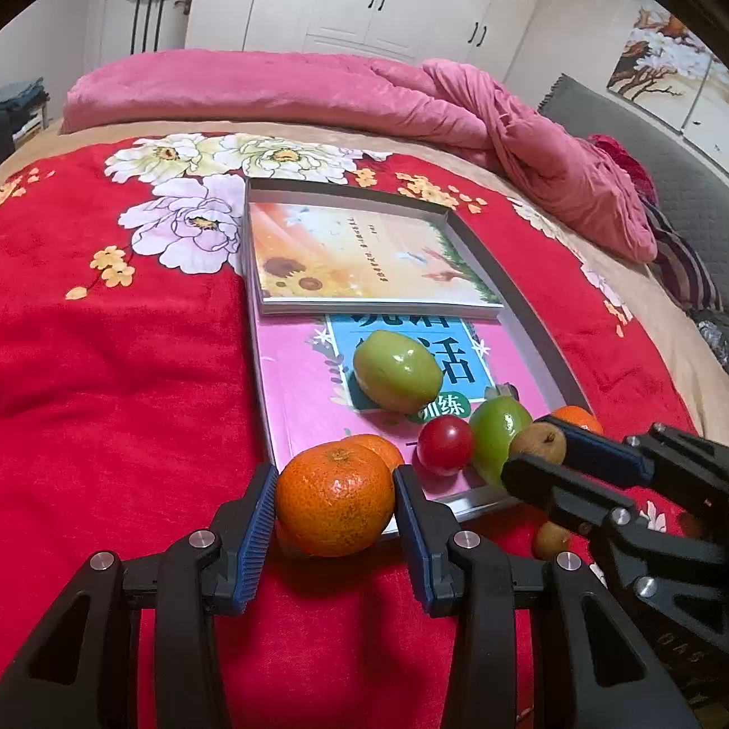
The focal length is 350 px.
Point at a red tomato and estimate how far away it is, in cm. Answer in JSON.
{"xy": [446, 439], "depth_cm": 16.5}
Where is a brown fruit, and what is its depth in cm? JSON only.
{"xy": [540, 439], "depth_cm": 11.4}
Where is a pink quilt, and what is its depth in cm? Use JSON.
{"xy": [450, 105], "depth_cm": 57.3}
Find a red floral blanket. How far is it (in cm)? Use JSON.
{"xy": [75, 391], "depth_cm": 15.8}
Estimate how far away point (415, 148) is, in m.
0.566
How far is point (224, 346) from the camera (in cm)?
19.4
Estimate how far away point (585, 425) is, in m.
0.154
